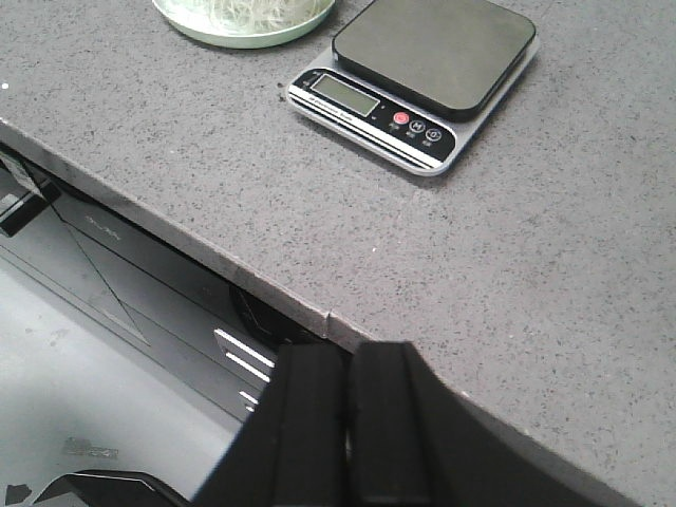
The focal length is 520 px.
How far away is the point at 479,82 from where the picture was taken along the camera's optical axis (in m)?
0.41

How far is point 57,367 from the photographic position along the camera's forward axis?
1152 mm

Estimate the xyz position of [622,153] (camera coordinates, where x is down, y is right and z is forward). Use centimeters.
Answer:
(-7.1, 23.3, 42.5)

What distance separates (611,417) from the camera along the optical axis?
12.17 inches

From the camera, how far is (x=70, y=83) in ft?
1.45

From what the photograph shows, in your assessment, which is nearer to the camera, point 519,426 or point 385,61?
point 519,426

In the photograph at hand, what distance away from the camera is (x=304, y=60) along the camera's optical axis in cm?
47.0

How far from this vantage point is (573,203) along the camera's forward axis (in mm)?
395

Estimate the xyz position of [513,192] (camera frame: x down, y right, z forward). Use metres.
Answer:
(-0.037, 0.136, 0.398)

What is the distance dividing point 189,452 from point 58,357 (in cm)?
37.3

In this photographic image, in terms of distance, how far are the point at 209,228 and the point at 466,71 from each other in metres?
0.24

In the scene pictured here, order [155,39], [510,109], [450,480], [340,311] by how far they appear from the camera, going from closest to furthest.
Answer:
1. [450,480]
2. [340,311]
3. [510,109]
4. [155,39]

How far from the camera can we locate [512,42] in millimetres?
439

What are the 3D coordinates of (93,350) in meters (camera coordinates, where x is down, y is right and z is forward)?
(0.244, -0.541, 1.176)

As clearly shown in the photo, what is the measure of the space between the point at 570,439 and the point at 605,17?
0.43m

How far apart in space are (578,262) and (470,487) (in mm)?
338

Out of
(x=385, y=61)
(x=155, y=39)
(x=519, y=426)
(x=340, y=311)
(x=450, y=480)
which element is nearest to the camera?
(x=450, y=480)

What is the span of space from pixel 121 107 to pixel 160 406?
849mm

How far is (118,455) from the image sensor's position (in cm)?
105.9

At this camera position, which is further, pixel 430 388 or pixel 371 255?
pixel 371 255

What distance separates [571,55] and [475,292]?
0.28 m

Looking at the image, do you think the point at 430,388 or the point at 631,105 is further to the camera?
the point at 631,105

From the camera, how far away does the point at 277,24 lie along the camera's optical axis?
0.46 meters
